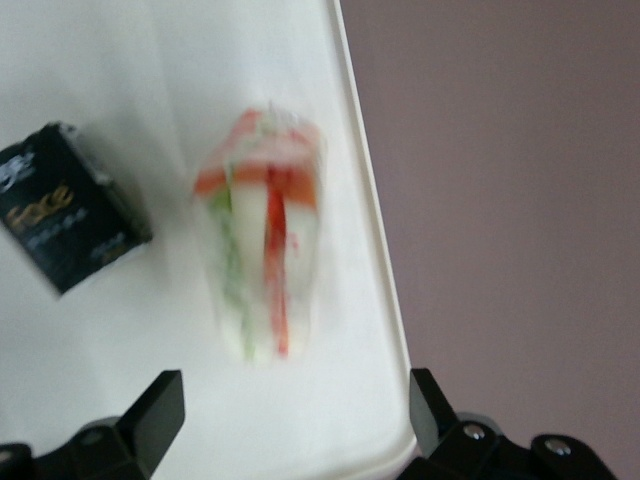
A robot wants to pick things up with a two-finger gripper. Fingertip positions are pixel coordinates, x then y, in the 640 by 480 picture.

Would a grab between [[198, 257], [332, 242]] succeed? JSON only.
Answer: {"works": true}

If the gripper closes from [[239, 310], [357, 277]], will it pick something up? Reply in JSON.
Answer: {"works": false, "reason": "finger_hits_object"}

